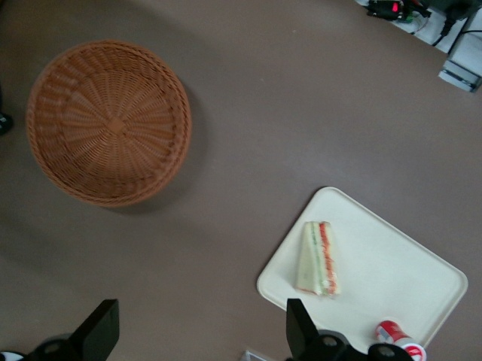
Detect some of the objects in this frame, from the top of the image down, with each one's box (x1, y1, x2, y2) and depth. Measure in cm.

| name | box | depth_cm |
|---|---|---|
| brown wicker basket | [27, 41, 191, 207] | 55.2 |
| white tray | [258, 187, 468, 353] | 59.9 |
| red and white can | [376, 320, 426, 361] | 57.9 |

